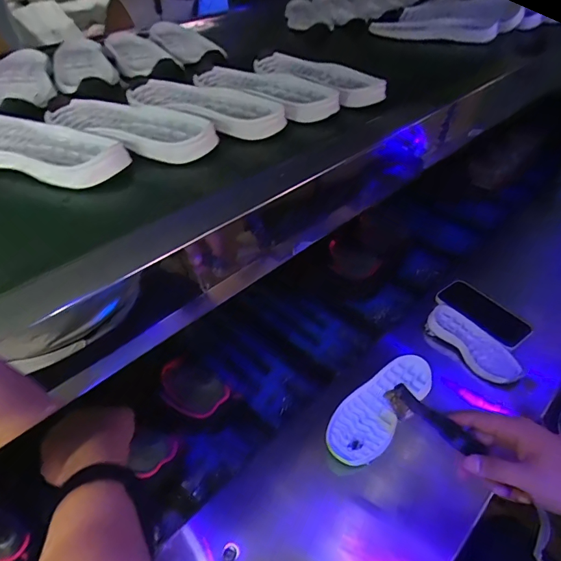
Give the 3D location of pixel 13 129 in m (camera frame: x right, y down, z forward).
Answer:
(-0.329, -0.187, 0.502)

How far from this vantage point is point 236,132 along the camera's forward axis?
475 mm

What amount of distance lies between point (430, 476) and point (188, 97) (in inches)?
25.72

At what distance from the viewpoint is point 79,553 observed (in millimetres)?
264

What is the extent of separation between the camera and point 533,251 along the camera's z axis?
96.6cm

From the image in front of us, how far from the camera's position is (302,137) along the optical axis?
1.677ft

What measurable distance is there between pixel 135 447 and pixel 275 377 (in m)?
0.255

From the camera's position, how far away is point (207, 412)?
568 mm

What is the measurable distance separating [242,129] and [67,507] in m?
0.406

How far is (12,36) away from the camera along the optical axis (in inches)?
72.57

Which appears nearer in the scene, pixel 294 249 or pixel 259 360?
pixel 259 360

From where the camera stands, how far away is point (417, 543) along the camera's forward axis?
551 millimetres

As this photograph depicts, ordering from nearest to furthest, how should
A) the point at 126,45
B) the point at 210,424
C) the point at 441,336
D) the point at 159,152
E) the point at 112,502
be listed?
the point at 112,502, the point at 159,152, the point at 210,424, the point at 441,336, the point at 126,45

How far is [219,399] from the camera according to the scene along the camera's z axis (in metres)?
0.573

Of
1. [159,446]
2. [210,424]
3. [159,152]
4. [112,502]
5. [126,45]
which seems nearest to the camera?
[112,502]

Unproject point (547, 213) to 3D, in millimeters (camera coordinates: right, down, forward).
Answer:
(653, -163, 994)

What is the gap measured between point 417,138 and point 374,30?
0.954ft

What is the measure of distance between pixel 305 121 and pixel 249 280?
36.6 cm

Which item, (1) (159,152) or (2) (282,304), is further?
(2) (282,304)

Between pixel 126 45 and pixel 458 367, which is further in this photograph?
pixel 126 45

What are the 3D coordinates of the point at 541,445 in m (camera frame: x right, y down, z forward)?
(0.244, 0.154, 0.379)

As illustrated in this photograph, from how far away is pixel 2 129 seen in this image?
1.647 ft

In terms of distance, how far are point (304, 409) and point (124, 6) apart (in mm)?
1595
